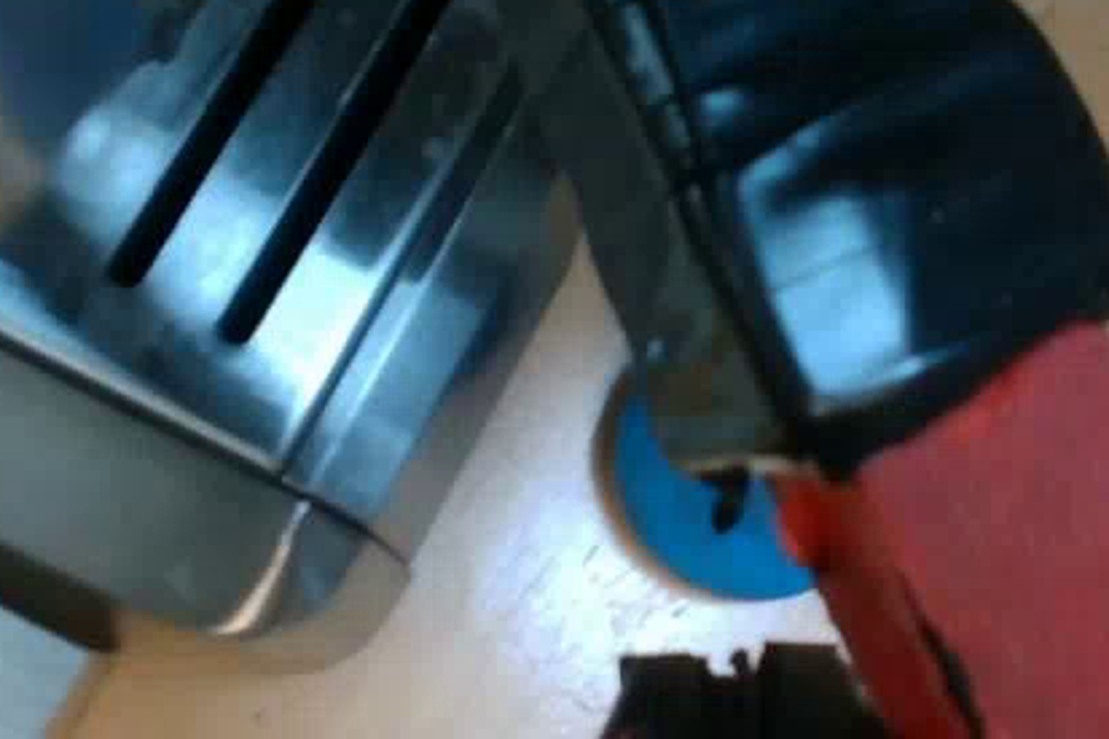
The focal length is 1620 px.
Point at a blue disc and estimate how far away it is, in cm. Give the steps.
Pixel: (742, 562)
Opposite edges: (613, 454), (809, 591)
Size in the image = sqrt((809 - 613)^2 + (591 - 454)^2) = 239 px
True size: about 4.1 cm
Depth = focal length * true size / size in the image = 1620 * 4.1 / 239 = 27.8 cm
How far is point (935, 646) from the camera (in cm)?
8.5
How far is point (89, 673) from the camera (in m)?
0.216
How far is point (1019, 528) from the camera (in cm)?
9.0
